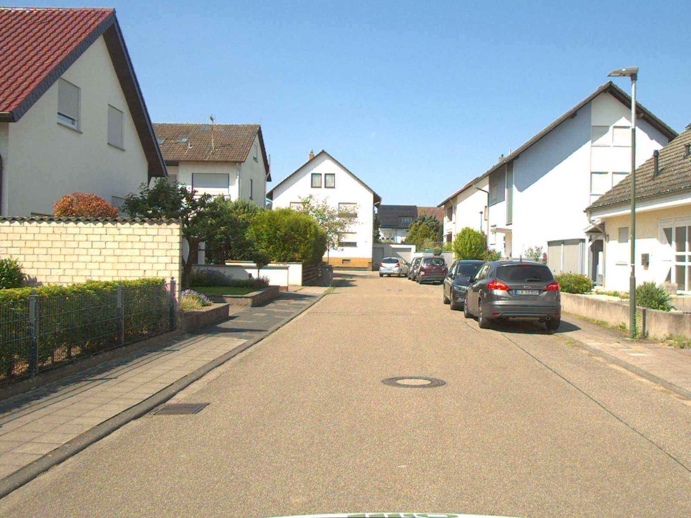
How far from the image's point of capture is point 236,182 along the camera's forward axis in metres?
46.1

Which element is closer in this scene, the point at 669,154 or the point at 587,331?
the point at 587,331

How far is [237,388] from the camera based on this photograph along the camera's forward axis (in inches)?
329

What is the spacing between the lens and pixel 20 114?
1596 cm

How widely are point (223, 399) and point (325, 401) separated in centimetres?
116

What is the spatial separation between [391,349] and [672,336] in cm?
545

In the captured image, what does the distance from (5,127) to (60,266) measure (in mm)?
5138

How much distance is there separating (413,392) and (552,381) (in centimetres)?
217

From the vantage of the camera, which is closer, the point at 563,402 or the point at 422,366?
the point at 563,402

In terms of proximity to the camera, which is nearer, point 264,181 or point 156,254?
point 156,254

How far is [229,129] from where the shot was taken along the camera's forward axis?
167 feet

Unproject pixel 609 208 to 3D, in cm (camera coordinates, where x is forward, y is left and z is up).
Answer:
(2469, -943, 172)

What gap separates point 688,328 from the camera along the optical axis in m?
12.8

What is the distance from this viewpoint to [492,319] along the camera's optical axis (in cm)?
1553

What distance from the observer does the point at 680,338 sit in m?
12.3

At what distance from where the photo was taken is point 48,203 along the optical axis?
18.4 meters

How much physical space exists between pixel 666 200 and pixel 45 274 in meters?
16.4

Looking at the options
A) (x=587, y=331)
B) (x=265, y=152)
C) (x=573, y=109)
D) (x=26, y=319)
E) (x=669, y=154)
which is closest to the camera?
(x=26, y=319)

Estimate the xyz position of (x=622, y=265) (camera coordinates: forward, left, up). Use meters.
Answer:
(24.93, -10.03, -0.23)

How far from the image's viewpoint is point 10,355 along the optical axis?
8.19 metres

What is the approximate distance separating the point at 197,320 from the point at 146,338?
6.11 ft

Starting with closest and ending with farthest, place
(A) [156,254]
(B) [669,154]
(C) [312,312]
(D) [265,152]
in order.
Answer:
(A) [156,254]
(C) [312,312]
(B) [669,154]
(D) [265,152]

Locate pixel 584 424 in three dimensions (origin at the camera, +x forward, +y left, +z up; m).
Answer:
(6.56, -2.27, -1.50)
